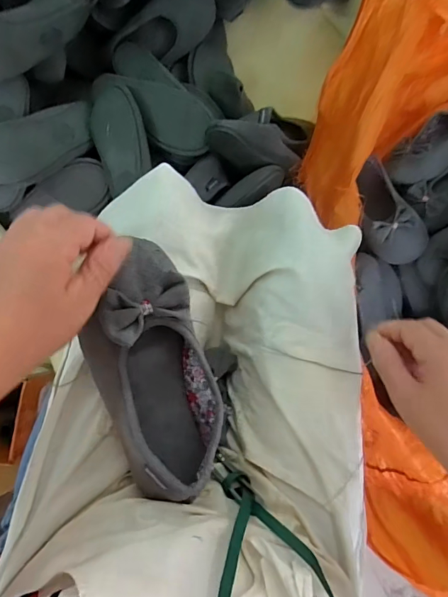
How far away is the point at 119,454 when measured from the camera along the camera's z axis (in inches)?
14.87

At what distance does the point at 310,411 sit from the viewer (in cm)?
40.2

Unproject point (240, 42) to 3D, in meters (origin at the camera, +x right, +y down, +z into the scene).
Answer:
(0.039, -0.607, 0.968)

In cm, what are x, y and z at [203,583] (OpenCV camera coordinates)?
(-1.3, 17.8, 25.6)

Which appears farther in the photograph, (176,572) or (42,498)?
(42,498)

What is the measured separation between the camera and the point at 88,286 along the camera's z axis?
0.283 metres

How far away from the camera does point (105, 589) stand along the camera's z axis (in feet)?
0.735

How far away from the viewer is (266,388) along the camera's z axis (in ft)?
1.331

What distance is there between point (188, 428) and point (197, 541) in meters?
0.112

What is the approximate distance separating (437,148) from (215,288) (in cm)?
59.4

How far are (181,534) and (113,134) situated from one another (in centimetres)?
63.1

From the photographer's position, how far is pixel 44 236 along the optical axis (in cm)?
27.3

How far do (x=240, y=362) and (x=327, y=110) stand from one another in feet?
1.881

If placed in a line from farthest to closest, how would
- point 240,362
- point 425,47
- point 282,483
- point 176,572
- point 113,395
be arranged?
1. point 425,47
2. point 240,362
3. point 282,483
4. point 113,395
5. point 176,572

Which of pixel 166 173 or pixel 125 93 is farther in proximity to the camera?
pixel 125 93

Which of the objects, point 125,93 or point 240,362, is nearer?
point 240,362

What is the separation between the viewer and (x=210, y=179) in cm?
73.2

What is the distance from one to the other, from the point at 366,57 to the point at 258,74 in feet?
0.885

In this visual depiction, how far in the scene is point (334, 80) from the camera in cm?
79.1

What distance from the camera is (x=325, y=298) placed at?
16.39 inches

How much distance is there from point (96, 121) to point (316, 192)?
0.406m

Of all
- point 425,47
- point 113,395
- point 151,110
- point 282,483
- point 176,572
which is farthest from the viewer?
point 425,47

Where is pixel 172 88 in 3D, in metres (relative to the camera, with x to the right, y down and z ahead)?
(-0.091, -0.371, 0.724)
